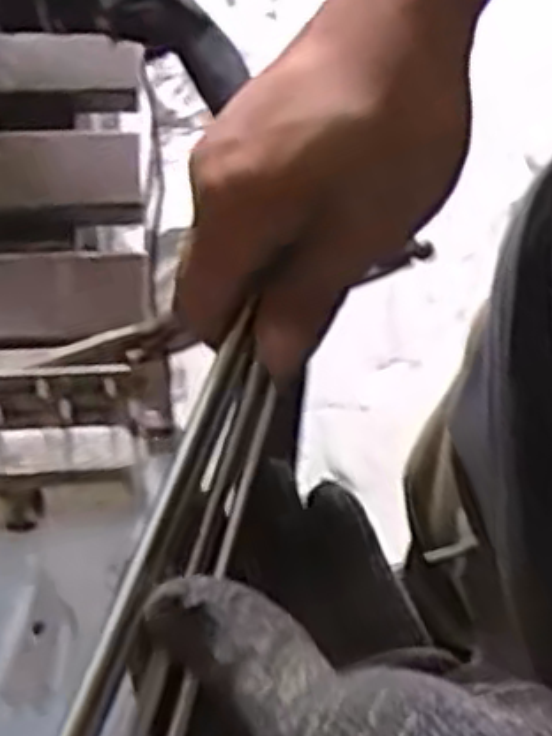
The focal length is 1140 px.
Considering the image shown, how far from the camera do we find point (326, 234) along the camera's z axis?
0.374 m

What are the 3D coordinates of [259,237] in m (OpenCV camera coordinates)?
(-0.006, -0.043, 0.372)

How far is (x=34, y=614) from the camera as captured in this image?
0.524m

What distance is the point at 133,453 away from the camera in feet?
1.790

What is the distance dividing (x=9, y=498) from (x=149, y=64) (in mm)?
231

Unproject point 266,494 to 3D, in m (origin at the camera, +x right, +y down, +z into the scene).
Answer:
(-0.004, 0.043, 0.402)

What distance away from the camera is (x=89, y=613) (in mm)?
528

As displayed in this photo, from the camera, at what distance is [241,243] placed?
0.372 metres

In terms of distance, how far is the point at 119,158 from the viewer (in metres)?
0.613

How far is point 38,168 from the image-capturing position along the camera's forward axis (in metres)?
0.609

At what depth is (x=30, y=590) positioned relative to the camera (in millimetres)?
528

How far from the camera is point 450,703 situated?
325 mm

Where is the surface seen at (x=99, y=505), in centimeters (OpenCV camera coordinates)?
(-8.3, 6.3, 54.5)
